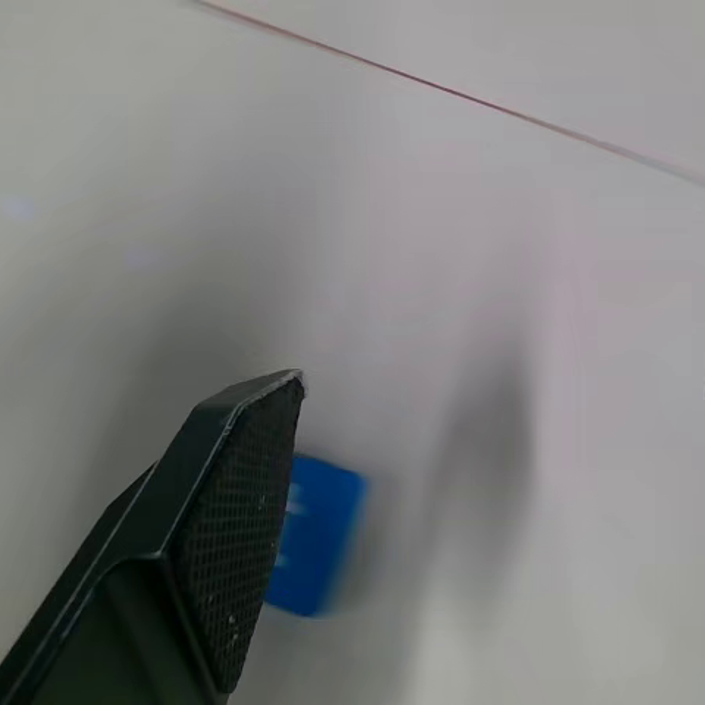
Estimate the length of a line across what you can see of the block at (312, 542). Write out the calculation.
Physical span ~ 3.2 cm
Edge pixels: (295, 614), (332, 465)
Span in pixels = sqrt((332 - 295)**2 + (614 - 465)**2) = 154 px
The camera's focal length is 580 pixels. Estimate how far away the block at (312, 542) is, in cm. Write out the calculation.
Depth = focal length * physical span / span in pixels = 580 * 3.2 / 154 = 12.1 cm
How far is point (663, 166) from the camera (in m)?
0.23
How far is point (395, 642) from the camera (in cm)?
12.4
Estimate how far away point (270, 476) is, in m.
0.09
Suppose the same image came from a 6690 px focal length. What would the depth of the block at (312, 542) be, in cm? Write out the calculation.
Depth = focal length * physical span / span in pixels = 6690 * 3.2 / 154 = 139.0 cm
